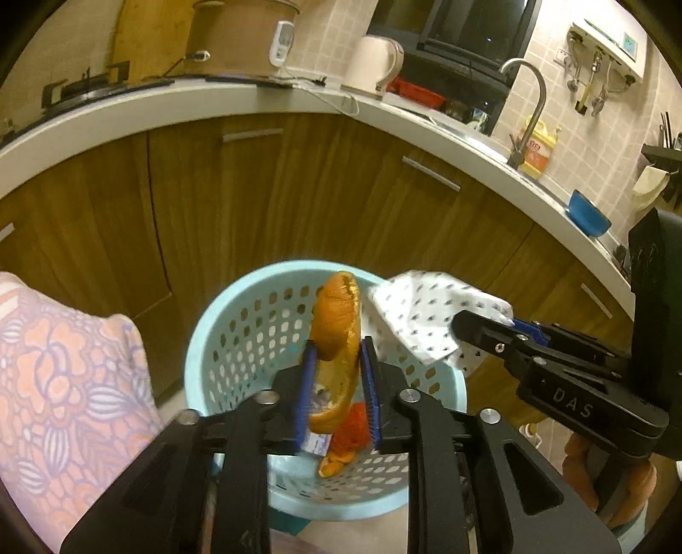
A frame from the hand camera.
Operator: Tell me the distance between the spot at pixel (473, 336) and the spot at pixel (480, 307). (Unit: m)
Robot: 0.023 m
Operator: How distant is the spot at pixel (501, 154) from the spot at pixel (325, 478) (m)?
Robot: 1.105 m
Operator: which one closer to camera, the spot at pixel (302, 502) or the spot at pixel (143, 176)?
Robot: the spot at pixel (302, 502)
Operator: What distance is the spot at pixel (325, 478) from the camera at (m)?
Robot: 0.299 m
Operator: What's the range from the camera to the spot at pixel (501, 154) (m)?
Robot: 0.774 m
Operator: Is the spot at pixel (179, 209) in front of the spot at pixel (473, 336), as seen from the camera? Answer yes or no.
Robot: no
